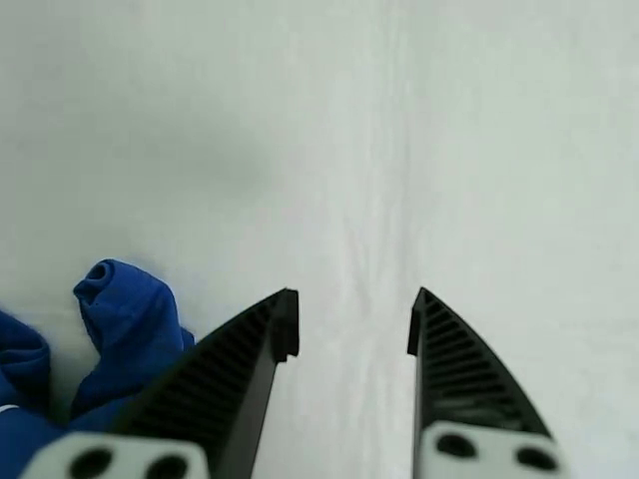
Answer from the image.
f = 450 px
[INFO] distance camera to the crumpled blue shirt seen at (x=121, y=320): 18.9 centimetres
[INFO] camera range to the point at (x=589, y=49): 17.9 centimetres
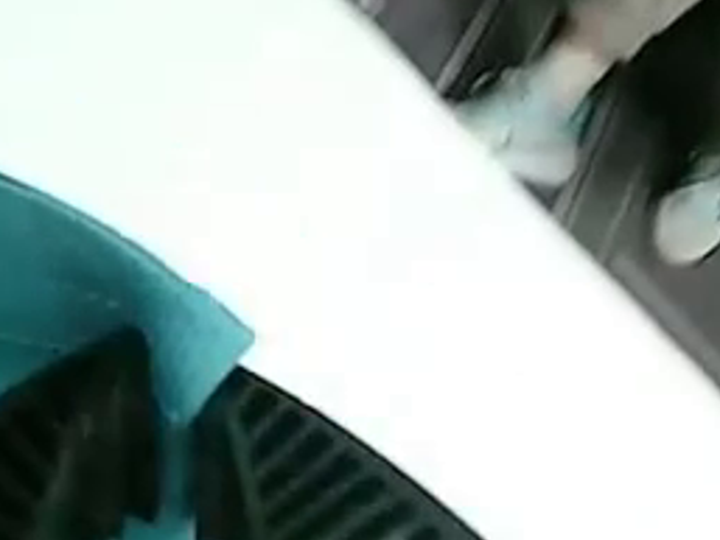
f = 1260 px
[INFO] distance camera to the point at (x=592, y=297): 57.7 centimetres
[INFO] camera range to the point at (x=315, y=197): 49.6 centimetres
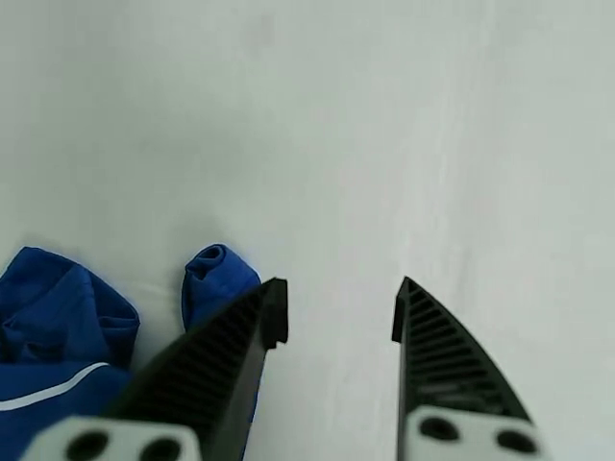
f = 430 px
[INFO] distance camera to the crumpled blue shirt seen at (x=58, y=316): 23.0 centimetres
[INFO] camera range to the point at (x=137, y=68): 24.2 centimetres
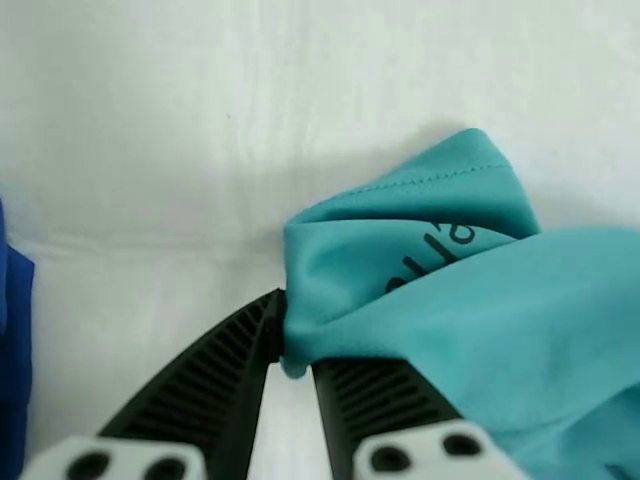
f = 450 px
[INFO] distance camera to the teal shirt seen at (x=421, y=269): 13.5 centimetres
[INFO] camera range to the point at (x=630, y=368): 14.5 centimetres
